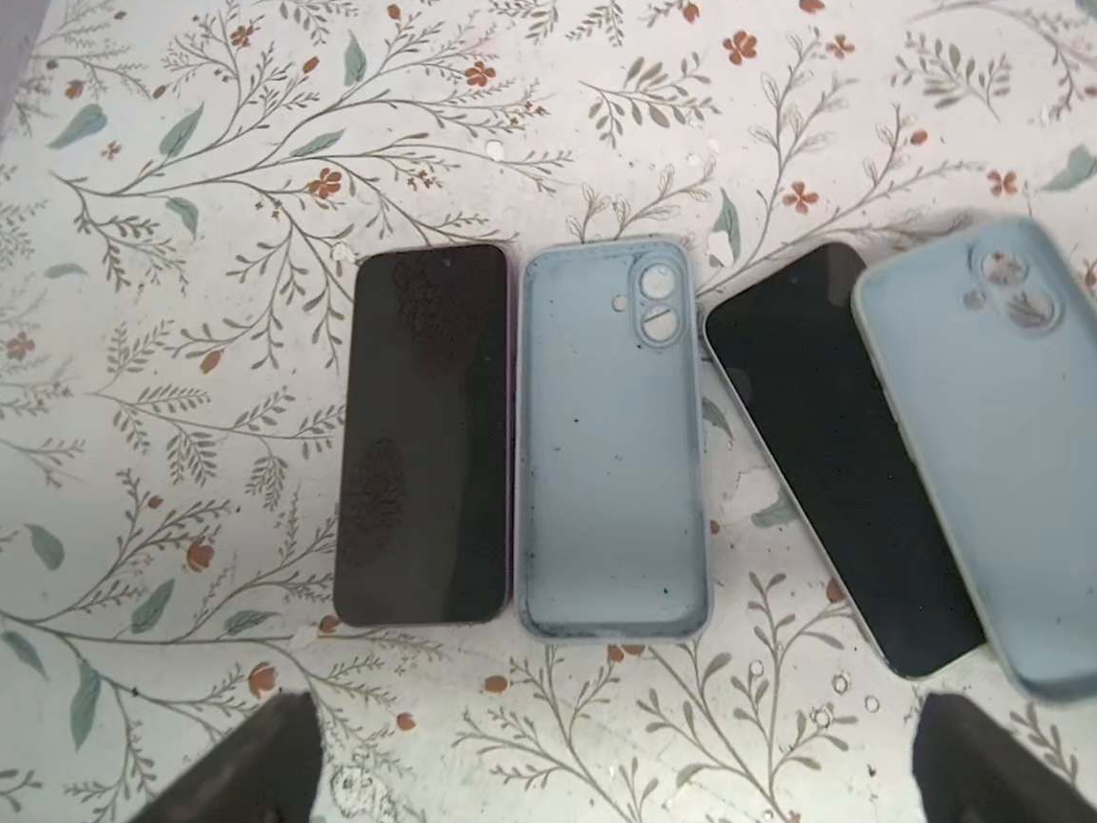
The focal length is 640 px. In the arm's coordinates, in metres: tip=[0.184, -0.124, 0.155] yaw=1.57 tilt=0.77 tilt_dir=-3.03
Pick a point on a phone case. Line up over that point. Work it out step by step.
Phone case: pixel (611, 433)
Going straight down, the gripper lands at: (656, 635)
Offset right in the picture ≈ -0.017 m
Offset up in the picture ≈ 0.073 m
Picture right, in the arm's axes = (cos(yaw), sin(yaw)) = (cos(1.57), sin(1.57)) = (0.001, 1.000)
Picture up, in the arm's axes = (-sin(yaw), cos(yaw)) = (-1.000, 0.001)
Move = offset right · picture right + offset up · picture up = -0.017 · (0.001, 1.000) + 0.073 · (-1.000, 0.001) = (-0.073, -0.017) m
Target = tip + move = (0.184, -0.124) + (-0.073, -0.017) = (0.111, -0.141) m
Length of the move = √((-0.073)² + (-0.017)²) = 0.075 m
Already lined up (within 0.02 m)? 0.075 ≥ 0.02, so no
